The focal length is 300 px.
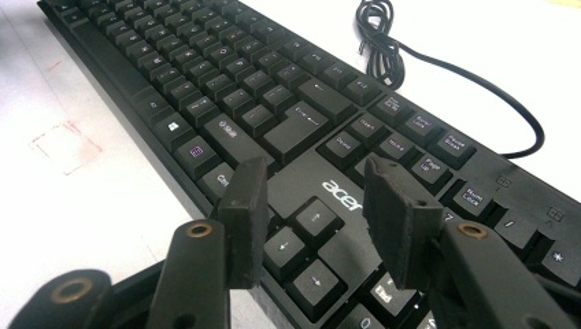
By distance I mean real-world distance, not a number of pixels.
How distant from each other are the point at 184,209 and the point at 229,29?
136 mm

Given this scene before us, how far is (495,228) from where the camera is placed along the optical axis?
0.403 feet

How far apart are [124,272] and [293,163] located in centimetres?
9.4

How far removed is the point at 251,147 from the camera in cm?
15.2

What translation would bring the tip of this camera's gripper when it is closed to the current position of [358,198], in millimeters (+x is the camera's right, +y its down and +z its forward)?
(23, 9, 25)

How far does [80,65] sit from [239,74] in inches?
5.29

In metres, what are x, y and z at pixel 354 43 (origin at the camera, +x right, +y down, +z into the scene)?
(0.052, -0.098, 0.242)

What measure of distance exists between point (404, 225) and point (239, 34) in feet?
0.61

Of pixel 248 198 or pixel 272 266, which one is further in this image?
pixel 272 266

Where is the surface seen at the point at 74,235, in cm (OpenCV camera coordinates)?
(-10.7, 3.5, 14.7)

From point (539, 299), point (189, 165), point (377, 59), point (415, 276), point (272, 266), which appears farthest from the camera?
point (377, 59)

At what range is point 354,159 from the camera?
14.9 centimetres

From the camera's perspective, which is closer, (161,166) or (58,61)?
(161,166)

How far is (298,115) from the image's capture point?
0.16m

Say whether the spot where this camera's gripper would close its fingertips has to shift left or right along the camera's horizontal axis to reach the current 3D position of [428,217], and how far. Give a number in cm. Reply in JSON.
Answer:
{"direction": "right", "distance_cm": 2.3}

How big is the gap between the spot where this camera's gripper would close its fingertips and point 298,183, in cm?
3.1

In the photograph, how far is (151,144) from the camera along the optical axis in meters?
0.16

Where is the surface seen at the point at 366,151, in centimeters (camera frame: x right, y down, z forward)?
(3.9, -0.6, 15.2)

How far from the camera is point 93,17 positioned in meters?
0.24

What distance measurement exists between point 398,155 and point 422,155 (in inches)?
0.54

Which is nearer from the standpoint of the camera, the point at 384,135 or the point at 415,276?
the point at 415,276

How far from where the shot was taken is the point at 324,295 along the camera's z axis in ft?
0.37

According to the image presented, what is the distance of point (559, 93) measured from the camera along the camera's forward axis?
20.5 centimetres

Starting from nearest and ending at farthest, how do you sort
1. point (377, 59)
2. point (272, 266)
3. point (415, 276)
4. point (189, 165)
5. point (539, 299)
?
point (539, 299) → point (415, 276) → point (272, 266) → point (189, 165) → point (377, 59)

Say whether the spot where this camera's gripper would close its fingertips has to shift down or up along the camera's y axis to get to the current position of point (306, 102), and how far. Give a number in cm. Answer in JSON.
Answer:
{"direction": "up", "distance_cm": 4.3}

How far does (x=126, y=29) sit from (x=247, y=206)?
0.22m

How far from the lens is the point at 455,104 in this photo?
19.8cm
